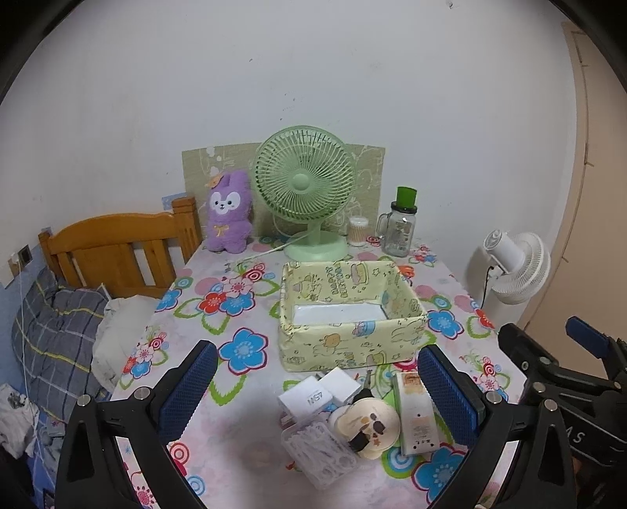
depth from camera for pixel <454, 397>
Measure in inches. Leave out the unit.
2.7

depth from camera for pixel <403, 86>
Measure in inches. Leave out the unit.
20.0

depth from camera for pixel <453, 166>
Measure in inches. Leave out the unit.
25.4

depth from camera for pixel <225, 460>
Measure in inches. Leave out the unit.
8.2

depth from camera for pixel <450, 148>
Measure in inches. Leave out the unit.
24.1

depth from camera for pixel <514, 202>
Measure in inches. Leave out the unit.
28.2

